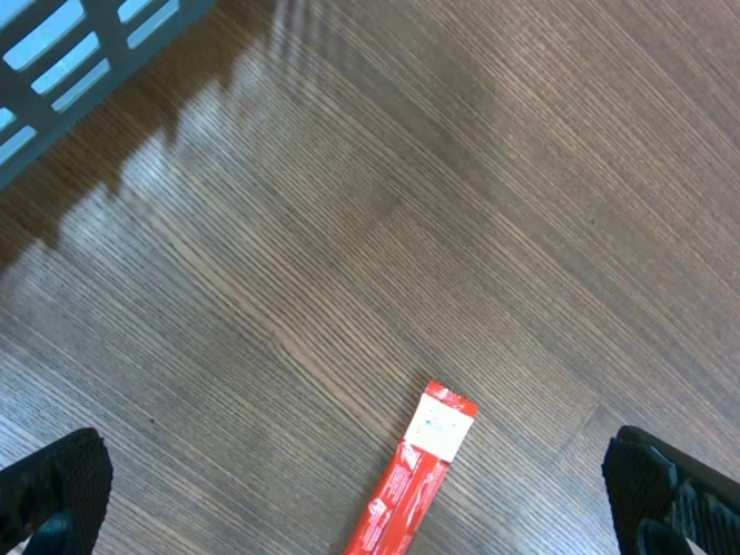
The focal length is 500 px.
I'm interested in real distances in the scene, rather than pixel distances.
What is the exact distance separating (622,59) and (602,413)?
0.685 ft

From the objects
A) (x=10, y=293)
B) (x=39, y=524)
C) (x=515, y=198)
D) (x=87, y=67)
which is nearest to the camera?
(x=39, y=524)

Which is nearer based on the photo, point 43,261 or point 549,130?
point 43,261

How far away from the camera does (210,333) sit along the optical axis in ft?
0.780

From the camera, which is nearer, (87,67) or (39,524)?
(39,524)

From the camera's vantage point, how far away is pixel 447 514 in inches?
10.31

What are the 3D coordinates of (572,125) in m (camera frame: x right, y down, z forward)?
(0.116, -0.087, 0.289)

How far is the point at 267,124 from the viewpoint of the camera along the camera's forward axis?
0.248m

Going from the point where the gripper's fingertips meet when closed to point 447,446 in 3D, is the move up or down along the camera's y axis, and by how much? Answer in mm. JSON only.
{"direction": "down", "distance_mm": 52}

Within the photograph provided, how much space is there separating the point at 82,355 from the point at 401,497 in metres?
0.166

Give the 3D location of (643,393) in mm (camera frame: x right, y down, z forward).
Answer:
(159, 68, 292)

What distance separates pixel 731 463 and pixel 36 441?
1.250 ft

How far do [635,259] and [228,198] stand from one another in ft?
0.762

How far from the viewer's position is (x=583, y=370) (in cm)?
28.4

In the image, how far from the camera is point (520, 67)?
283mm

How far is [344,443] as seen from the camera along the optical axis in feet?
0.822

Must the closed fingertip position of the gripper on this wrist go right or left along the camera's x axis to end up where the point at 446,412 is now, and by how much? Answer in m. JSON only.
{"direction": "right", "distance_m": 0.042}

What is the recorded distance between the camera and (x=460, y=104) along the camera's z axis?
27.3 cm

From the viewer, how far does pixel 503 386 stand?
0.272 meters

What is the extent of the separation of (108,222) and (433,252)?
0.160 meters

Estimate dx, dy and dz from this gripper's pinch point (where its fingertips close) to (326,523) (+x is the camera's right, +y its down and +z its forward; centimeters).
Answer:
(-1.9, 8.8, 15.2)

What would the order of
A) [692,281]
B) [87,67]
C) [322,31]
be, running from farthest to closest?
[692,281] > [322,31] > [87,67]

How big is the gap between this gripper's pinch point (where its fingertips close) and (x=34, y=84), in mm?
155

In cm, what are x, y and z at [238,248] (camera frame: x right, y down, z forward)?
(-6.4, -1.4, 24.2)

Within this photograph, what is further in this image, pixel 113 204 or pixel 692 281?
pixel 692 281

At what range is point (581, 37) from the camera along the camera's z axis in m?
0.293

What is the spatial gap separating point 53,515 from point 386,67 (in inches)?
9.67
